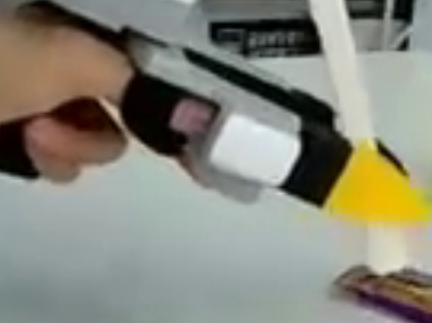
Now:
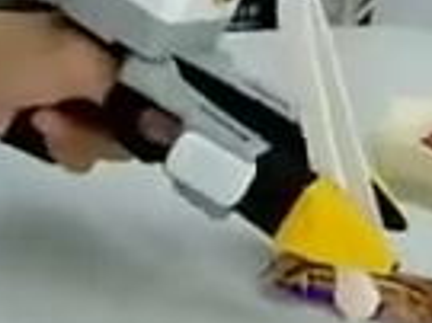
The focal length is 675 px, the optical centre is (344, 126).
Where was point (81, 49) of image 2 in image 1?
moved
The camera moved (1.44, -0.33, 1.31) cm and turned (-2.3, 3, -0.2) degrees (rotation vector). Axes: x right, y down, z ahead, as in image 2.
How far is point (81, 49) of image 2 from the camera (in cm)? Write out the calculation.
Same point in image 1: it moved, so can't triangulate
Depth by eye ≈ 25.7 cm
